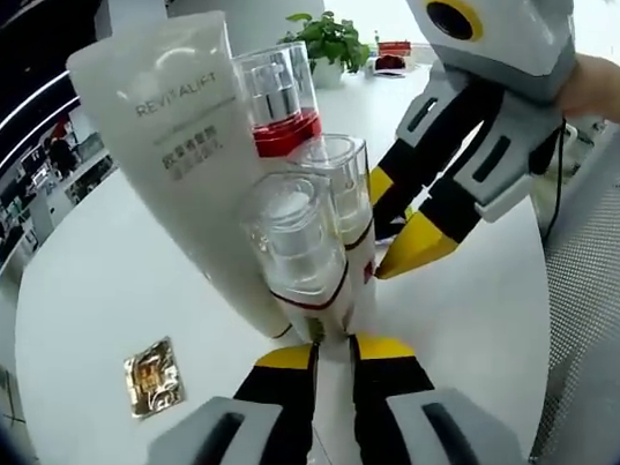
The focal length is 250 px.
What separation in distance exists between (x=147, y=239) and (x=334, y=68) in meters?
0.843

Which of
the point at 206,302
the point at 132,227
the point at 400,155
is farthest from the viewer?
the point at 132,227

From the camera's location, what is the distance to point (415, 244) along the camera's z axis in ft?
0.359

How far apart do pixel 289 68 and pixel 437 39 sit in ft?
0.257

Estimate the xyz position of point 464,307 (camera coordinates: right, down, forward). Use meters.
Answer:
(0.111, 0.056, 0.145)

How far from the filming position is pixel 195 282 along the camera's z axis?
0.718 feet

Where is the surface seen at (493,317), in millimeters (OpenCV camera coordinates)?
(130, 64, 131)

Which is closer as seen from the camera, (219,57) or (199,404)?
(219,57)

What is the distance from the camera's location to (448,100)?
0.341 ft

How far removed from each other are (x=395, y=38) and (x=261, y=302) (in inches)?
94.06

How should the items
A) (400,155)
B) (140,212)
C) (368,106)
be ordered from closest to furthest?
1. (400,155)
2. (140,212)
3. (368,106)

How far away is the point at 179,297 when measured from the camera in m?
0.208

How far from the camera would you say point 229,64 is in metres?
0.071

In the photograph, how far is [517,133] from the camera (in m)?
0.071

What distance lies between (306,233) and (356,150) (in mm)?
43

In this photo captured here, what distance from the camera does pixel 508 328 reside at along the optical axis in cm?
12.1

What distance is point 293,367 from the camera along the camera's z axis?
0.272 feet

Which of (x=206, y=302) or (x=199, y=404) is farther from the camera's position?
(x=206, y=302)

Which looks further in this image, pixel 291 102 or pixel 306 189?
pixel 291 102

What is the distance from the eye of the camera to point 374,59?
0.881 meters

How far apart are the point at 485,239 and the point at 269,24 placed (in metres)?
2.806

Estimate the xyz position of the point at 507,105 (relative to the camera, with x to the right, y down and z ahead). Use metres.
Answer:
(0.091, -0.059, 0.074)

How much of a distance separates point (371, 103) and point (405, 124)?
503 mm
